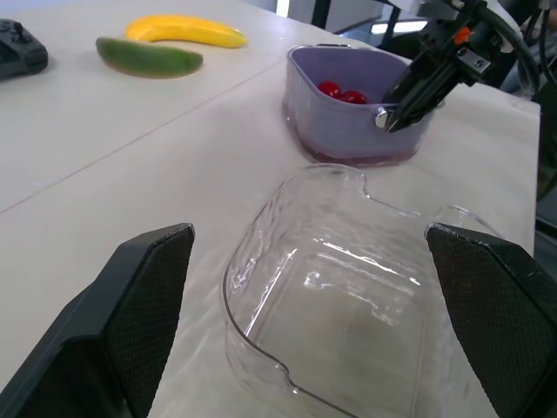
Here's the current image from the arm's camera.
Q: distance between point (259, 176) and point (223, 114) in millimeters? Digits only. 117
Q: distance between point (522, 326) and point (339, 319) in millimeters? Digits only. 184
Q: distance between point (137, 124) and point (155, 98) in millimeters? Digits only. 59
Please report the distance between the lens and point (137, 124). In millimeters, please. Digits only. 367
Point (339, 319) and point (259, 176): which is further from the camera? point (259, 176)
